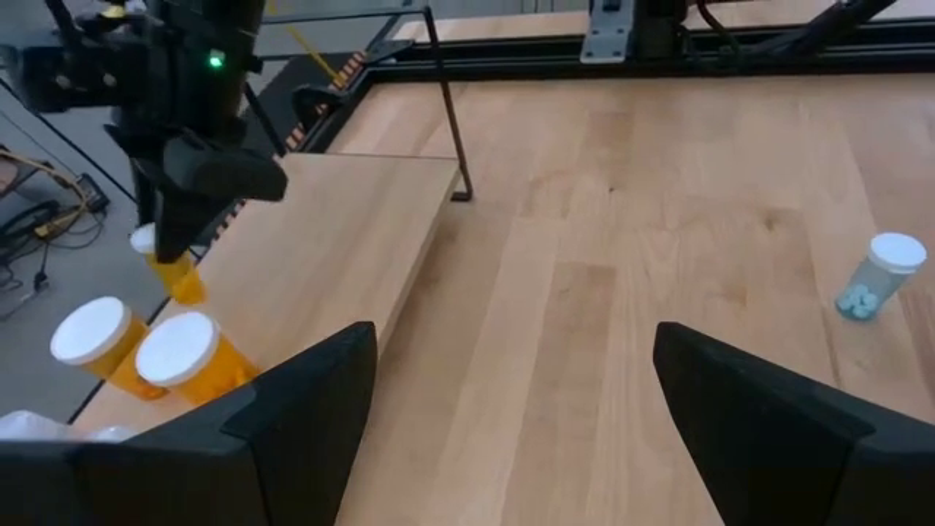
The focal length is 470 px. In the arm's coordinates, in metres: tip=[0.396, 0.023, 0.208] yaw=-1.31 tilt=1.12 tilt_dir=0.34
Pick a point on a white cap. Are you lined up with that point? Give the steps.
White cap: at (92, 329)
Going straight down, the gripper lands: below the picture
Offset right in the picture ≈ -0.259 m
Offset up in the picture ≈ 0.106 m
Picture right, in the arm's axes = (cos(yaw), sin(yaw)) = (cos(-1.31), sin(-1.31)) = (0.258, -0.966)
Picture up, in the arm's axes = (-sin(yaw), cos(yaw)) = (0.966, 0.258)
Move = offset right · picture right + offset up · picture up = -0.259 · (0.258, -0.966) + 0.106 · (0.966, 0.258) = (0.036, 0.278) m
Target = tip + move = (0.396, 0.023) + (0.036, 0.278) = (0.432, 0.301) m
Length of the move = √(0.036² + 0.278²) = 0.280 m
Lined up (within 0.02 m)? 0.280 ≥ 0.02, so no
